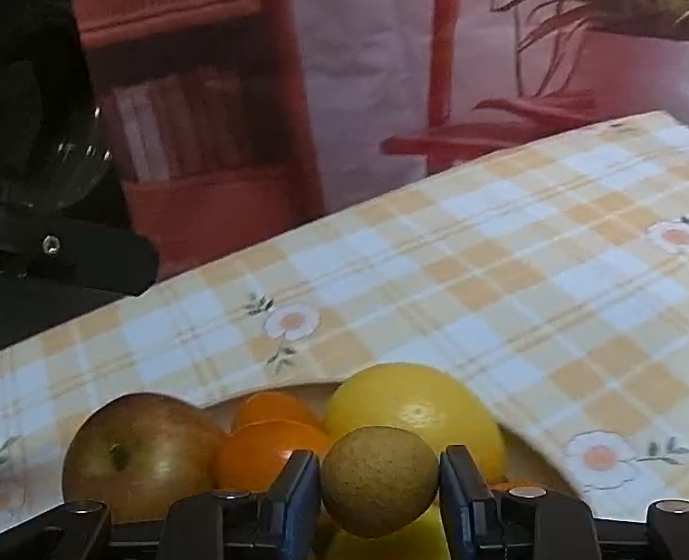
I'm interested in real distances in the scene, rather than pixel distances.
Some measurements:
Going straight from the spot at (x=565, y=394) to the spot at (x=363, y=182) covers 390 mm.
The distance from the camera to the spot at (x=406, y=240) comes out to 394 mm.
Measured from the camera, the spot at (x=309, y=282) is 370 mm away.
